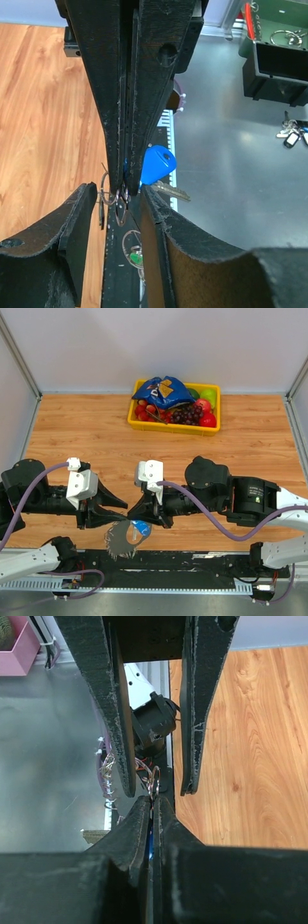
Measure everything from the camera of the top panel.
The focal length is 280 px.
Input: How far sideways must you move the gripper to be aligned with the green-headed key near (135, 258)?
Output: Right by 3.3 cm.
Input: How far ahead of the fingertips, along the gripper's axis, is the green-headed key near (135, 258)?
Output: 8.5 cm.
